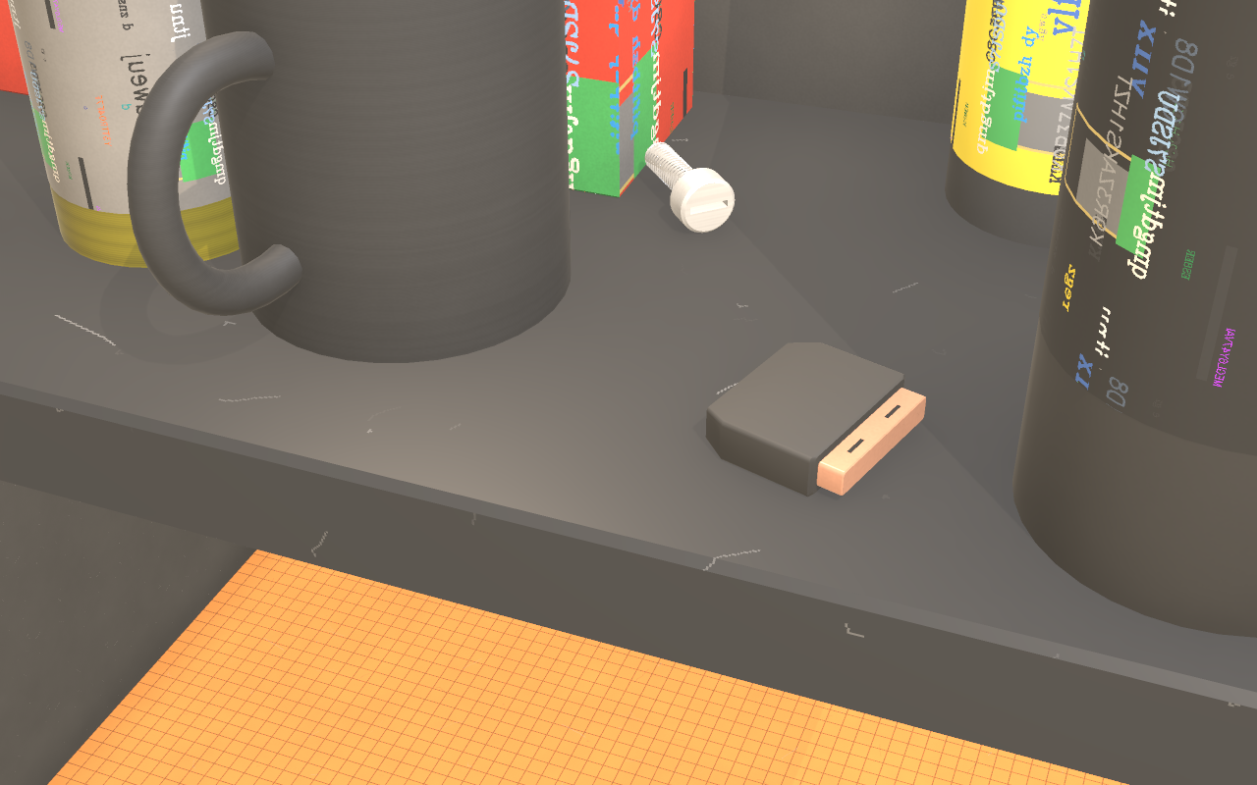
Is the plug at (813, 418) or the bolt at (691, 189) the nearer one?
Answer:
That would be the plug.
How far does the mug at (370, 172) lie from the point of view of this shot? A rough figure will do.
Answer:
I'd estimate 35 centimetres.
Is the spot at (1008, 672) nearer to the camera than the spot at (651, 425), or the other way round?
Answer:
The spot at (1008, 672) is the nearer one.
What distance separates the spot at (171, 287) from the camera? A rough figure will do.
Answer:
Close to 34 centimetres.
which is nearer, the spot at (363, 48) or the spot at (272, 562)
Answer:
The spot at (363, 48) sits closer.
What's the depth to the spot at (453, 222)? A rough figure will do.
Answer:
Looks like 36 centimetres.
Is the spot at (721, 472) less than 80 centimetres away from where the picture was taken? Yes or no?
Answer:
yes
